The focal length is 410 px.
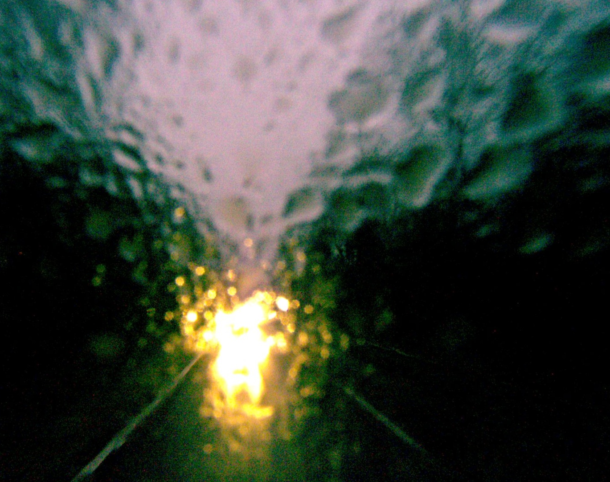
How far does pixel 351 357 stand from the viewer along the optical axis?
514 inches

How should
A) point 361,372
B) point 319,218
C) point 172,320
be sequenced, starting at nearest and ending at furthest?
point 361,372
point 172,320
point 319,218

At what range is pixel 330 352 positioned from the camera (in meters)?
14.3

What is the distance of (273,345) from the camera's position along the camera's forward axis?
16335 mm

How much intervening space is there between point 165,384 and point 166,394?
4.38 ft

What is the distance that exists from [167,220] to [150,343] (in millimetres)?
36248

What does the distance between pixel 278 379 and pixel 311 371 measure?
55.4 inches

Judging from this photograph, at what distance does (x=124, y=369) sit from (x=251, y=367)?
157 inches

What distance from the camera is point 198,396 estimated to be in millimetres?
7097

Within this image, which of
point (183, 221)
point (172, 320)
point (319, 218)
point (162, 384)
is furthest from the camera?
point (319, 218)

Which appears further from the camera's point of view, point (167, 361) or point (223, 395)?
point (167, 361)

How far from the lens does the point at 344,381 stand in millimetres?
8558

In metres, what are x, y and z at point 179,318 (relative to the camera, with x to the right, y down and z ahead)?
(-15.25, 9.29, 47.74)

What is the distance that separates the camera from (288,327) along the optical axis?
3097 cm

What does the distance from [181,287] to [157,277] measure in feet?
28.4

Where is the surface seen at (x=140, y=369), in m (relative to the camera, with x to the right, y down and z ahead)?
(-4.83, 3.72, 11.11)

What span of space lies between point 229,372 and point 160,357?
199 inches

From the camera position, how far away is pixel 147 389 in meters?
8.23

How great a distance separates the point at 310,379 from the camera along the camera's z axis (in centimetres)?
872

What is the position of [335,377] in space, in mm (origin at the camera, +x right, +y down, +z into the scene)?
(706, 3018, 8876)

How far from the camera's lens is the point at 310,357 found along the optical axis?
12466 mm

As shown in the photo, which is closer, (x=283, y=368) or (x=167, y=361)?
(x=283, y=368)

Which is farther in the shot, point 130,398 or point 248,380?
point 248,380
